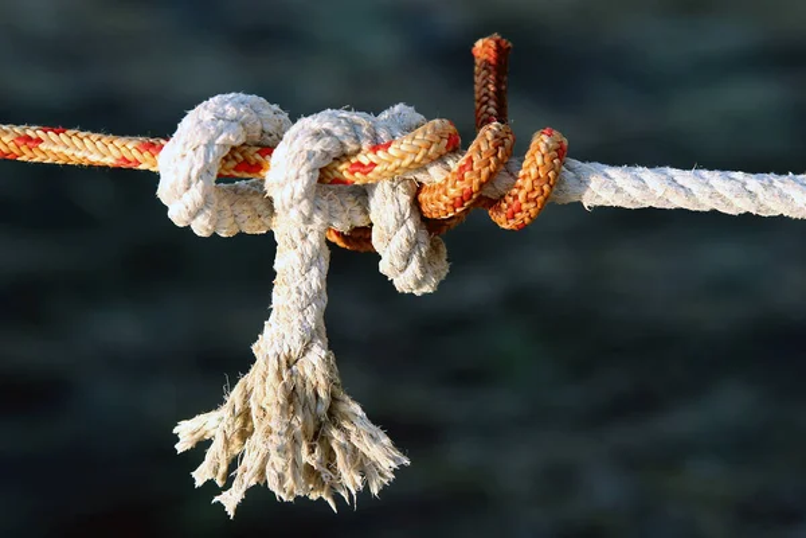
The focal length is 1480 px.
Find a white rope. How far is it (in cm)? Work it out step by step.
Location: (292, 342)
Endpoints: (179, 428), (791, 175)
Apparent size = sqrt((791 - 179)**2 + (428 - 175)**2) = 662 px
Real size ~ 17.0 cm
Depth = focal length * real size / apparent size = 1480 * 17.0 / 662 = 38.0 cm
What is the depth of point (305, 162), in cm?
36.7
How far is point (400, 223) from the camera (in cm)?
38.2
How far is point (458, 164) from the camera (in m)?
0.37
